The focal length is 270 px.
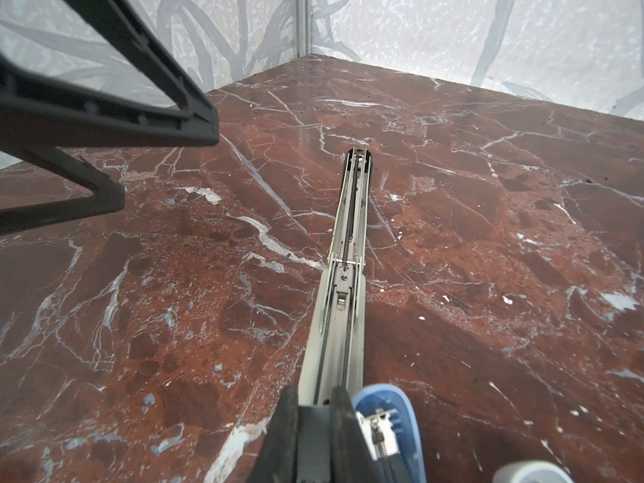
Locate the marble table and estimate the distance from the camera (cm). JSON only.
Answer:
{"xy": [520, 250], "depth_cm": 22.8}

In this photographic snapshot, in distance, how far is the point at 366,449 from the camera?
2.58 inches

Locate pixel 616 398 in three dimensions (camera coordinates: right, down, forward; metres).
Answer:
(0.162, 0.080, 0.156)

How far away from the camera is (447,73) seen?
534mm

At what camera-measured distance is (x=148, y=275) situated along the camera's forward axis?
20.0cm

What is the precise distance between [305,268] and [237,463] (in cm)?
11.7

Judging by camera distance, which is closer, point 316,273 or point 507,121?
point 316,273

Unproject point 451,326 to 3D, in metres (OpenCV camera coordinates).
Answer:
(0.084, 0.052, 0.181)

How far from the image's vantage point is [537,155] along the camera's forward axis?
1.096ft

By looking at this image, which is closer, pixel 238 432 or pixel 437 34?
pixel 238 432

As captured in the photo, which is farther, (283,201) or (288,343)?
(283,201)

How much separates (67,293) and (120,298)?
4.0 cm

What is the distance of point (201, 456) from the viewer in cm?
13.0

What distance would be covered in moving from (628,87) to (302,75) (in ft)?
1.650

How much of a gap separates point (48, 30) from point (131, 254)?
0.331 metres

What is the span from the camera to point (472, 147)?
343mm

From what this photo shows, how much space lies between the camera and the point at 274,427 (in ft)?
0.236

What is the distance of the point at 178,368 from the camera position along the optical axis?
0.156 metres
